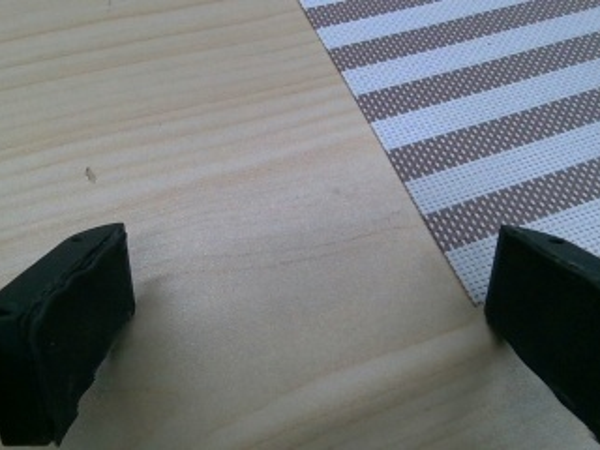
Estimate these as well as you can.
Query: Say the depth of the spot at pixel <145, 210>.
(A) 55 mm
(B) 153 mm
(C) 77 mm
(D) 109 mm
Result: (D) 109 mm
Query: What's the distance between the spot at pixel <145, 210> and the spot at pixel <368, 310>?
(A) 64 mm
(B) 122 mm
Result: (A) 64 mm
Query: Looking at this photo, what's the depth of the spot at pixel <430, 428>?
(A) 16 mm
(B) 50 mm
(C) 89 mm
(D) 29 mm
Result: (C) 89 mm
